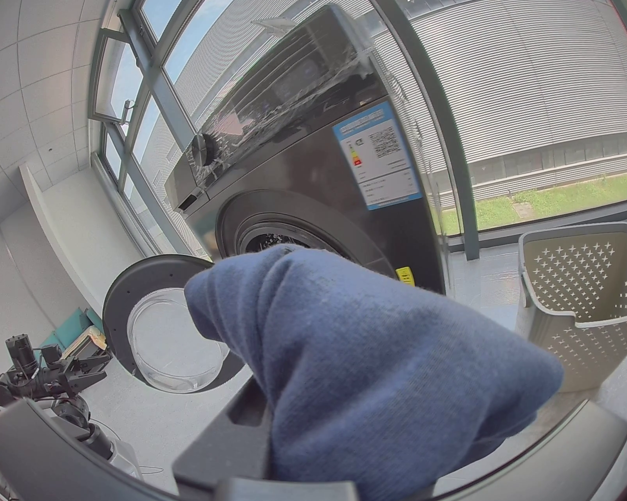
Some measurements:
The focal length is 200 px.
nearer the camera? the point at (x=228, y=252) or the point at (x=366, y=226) the point at (x=366, y=226)
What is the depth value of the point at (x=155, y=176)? roughly 190.6 cm
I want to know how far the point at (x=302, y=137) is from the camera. roughly 22.5 cm
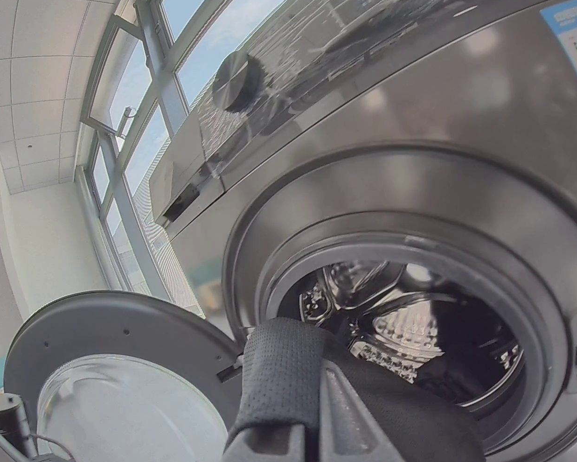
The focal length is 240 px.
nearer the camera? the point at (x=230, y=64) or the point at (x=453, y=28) the point at (x=453, y=28)
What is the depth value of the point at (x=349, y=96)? roughly 15.4 cm
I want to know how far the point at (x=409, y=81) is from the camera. roughly 12.8 cm
